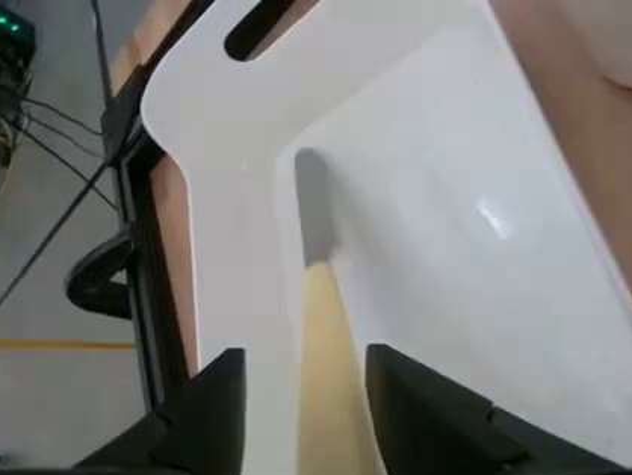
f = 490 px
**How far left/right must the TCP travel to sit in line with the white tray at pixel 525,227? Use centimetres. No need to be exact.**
My estimate is 7 cm to the right.

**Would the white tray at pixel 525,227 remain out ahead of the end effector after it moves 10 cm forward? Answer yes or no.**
no

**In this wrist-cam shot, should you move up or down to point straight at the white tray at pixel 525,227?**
Up, in the image.

